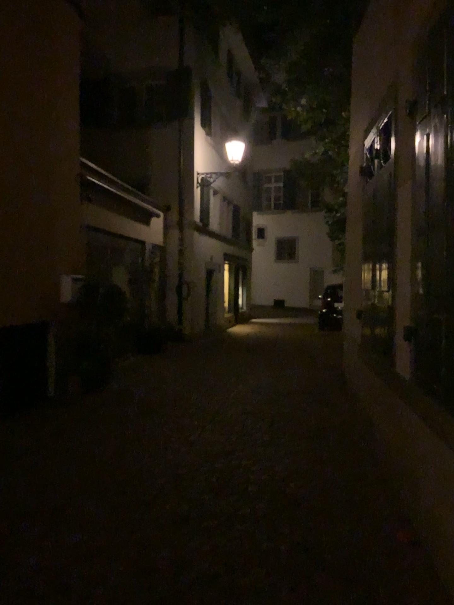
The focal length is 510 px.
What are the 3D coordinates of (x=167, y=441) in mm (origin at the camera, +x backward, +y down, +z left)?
(-4754, 1368, 544)

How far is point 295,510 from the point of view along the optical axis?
11.1 feet

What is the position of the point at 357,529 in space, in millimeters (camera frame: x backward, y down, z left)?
(-3115, 1433, -803)

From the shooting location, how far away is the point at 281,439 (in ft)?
15.9

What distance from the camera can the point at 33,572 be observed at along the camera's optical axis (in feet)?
8.74

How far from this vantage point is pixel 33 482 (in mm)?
3740

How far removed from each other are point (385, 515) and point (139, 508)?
1.62 meters

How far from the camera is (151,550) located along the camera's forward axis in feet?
9.53

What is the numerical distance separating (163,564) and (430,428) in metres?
1.75

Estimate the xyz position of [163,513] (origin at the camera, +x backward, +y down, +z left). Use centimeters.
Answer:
(-335, 143, 41)

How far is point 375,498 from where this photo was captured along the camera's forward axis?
353cm

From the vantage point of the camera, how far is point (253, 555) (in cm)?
285

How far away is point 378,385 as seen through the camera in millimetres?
4430

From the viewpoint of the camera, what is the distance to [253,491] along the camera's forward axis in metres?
3.68
